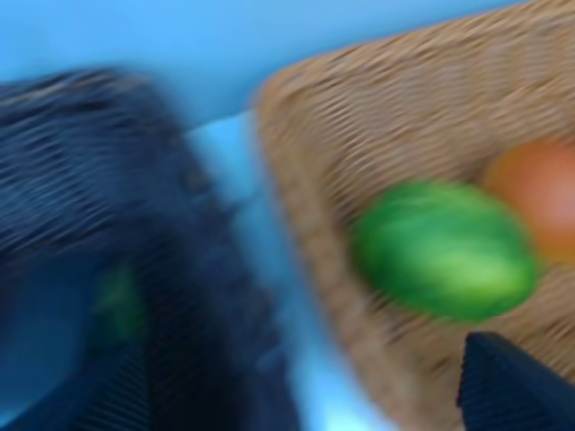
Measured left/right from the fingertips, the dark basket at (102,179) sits 9.9 cm left.
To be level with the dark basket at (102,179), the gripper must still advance 16.5 cm.
